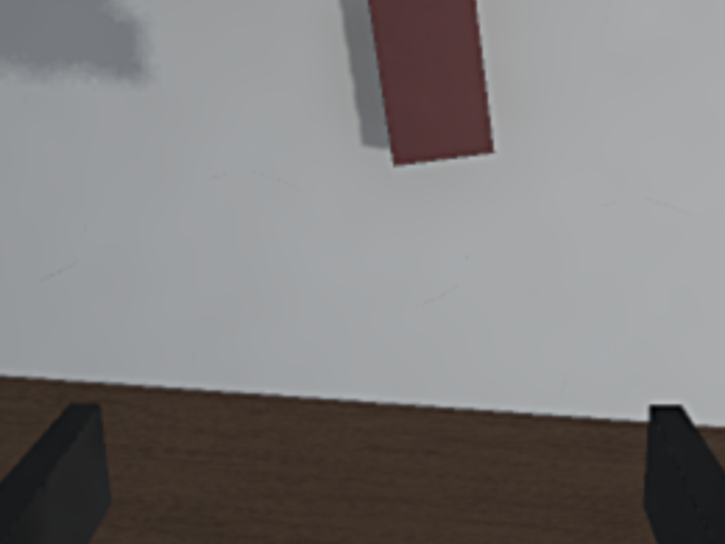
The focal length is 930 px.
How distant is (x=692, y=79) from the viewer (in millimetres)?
372

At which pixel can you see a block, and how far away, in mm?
(430, 65), 351 mm

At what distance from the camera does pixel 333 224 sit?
405 millimetres

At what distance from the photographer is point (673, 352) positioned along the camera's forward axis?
1.364 feet

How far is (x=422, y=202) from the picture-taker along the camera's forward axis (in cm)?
39.9

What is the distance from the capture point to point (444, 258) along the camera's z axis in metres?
0.407

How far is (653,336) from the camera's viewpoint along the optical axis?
16.28 inches
